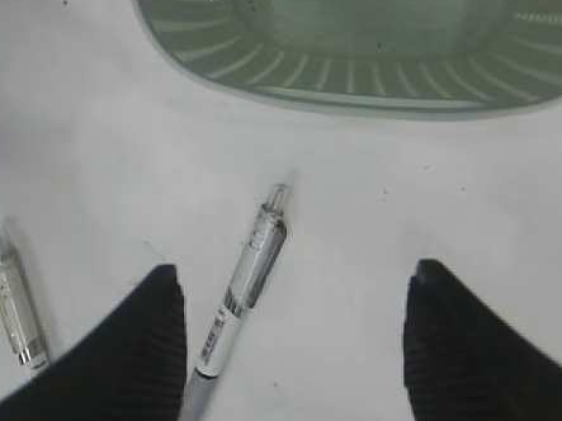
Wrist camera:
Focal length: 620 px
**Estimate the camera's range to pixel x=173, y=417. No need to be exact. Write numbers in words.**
Eleven centimetres.

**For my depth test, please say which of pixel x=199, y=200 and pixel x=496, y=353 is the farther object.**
Pixel x=199, y=200.

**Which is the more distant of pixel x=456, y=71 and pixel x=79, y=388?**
Pixel x=456, y=71.

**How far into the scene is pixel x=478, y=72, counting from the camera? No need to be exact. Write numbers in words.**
Twenty-three centimetres.

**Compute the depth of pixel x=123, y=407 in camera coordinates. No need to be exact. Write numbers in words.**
Eight centimetres.

